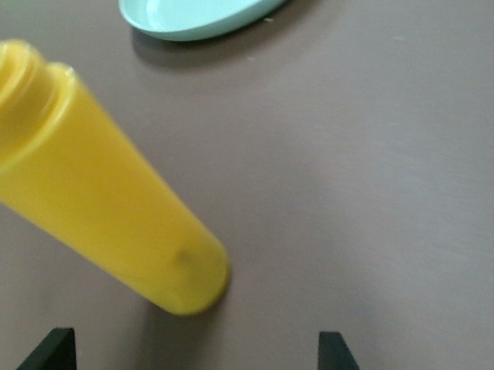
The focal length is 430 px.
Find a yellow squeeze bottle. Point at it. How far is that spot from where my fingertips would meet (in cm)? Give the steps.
Where the fingertips would meet: pixel (200, 341), depth ≈ 16.4 cm
Yellow squeeze bottle: pixel (23, 129), depth ≈ 12.5 cm
Forward = object depth − fingertip depth = 12.5 − 16.4 = -3.9 cm
Right of the fingertips ≈ -4.9 cm
Down from the fingertips ≈ -7.6 cm
Straight-line distance = √(forward² + right² + down²) = √((-3.9)² + (-4.9)² + (-7.6)²) = 9.8 cm
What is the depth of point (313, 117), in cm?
26.5
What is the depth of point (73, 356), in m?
0.149
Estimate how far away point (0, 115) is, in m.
0.120
